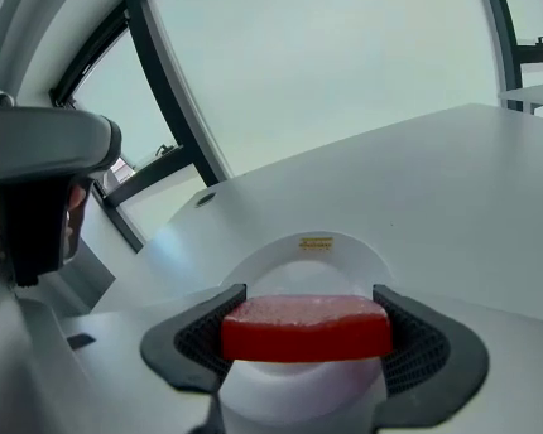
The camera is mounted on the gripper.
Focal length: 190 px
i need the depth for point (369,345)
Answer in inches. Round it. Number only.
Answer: 3
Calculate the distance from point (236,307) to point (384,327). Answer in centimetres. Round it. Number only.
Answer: 7
